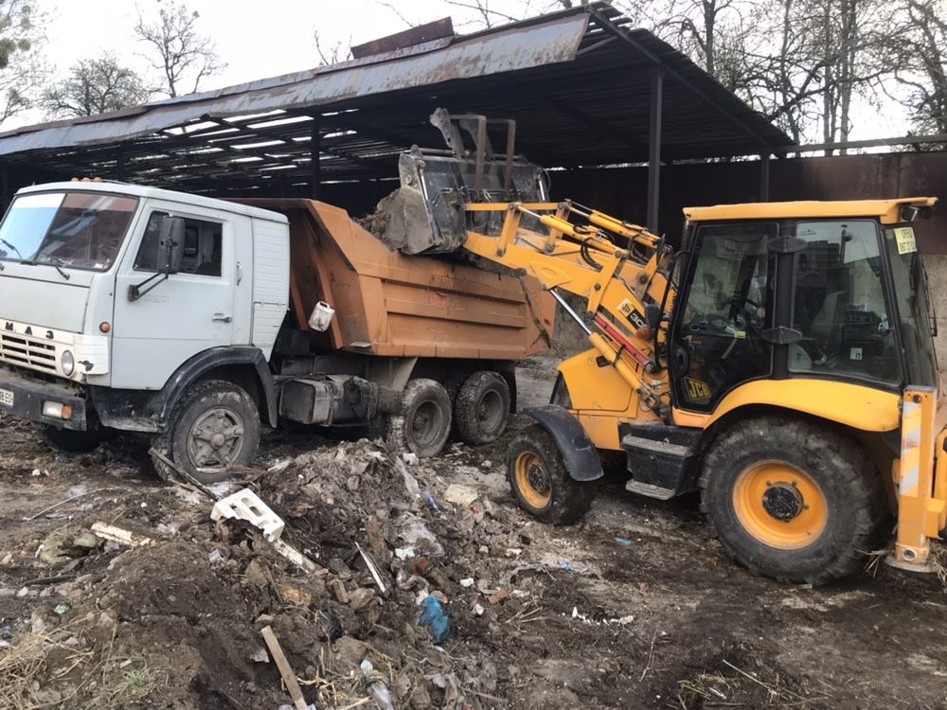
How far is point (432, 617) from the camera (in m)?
3.514
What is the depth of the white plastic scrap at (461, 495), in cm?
524.6
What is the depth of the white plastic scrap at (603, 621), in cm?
378.7
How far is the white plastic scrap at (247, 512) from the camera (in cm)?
383.6
